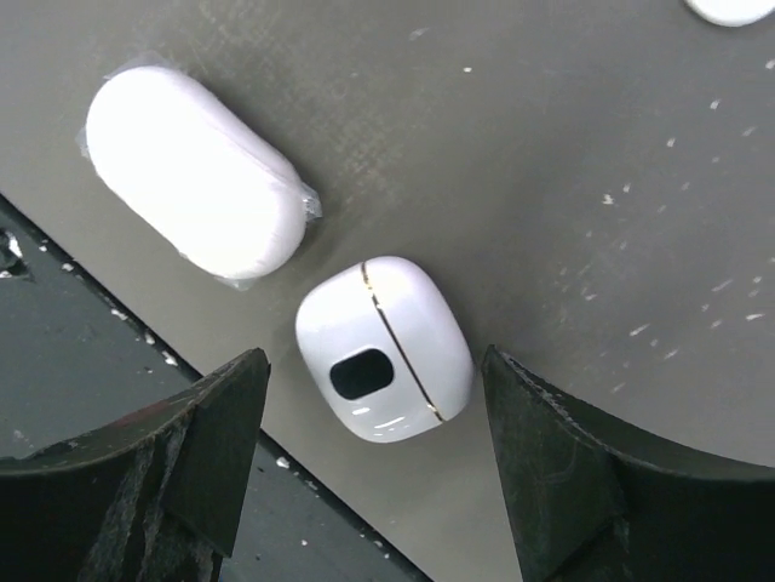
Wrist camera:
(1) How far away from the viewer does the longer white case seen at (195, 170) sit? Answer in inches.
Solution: It's about 5.0in away.
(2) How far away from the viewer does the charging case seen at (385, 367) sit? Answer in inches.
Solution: It's about 5.2in away.
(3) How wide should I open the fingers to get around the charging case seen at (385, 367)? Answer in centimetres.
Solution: Somewhere near 4.4cm.
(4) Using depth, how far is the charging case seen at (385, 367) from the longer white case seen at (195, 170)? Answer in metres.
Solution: Around 0.074m, point to point.
